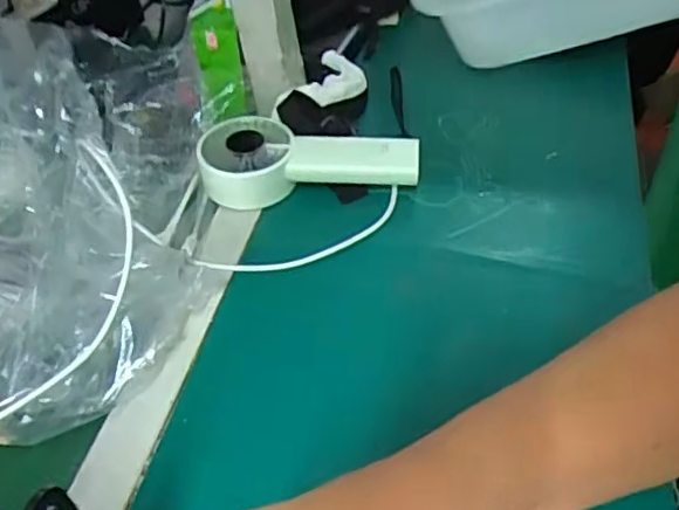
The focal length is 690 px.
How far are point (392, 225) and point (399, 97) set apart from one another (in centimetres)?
13.8

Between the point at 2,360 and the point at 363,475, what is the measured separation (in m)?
0.306

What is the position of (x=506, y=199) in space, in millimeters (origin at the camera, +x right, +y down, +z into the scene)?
(136, -45, 558)

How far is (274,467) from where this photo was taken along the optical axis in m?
0.442

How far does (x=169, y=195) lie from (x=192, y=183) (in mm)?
22

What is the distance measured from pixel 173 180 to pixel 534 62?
1.125ft

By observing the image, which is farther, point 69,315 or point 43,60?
point 43,60

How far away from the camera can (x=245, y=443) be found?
1.450 feet

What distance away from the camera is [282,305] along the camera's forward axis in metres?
0.499

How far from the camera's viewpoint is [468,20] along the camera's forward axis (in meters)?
0.599

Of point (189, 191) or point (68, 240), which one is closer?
point (68, 240)

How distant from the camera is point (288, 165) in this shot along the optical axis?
1.796 feet

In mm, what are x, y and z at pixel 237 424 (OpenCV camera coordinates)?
(-67, 111, 451)

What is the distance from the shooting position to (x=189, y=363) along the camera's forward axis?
464mm

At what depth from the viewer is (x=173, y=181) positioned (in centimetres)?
55.9

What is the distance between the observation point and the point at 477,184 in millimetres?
568

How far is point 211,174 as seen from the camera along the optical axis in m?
0.549

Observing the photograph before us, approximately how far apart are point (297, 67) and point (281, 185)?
0.130m

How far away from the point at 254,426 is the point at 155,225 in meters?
0.185

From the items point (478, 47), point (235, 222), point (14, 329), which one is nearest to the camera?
point (14, 329)

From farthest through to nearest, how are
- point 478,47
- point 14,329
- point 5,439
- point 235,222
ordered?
point 478,47, point 235,222, point 14,329, point 5,439

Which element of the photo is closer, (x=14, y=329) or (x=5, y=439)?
(x=5, y=439)

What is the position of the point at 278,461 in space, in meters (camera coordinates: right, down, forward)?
(-0.040, 0.133, 0.442)
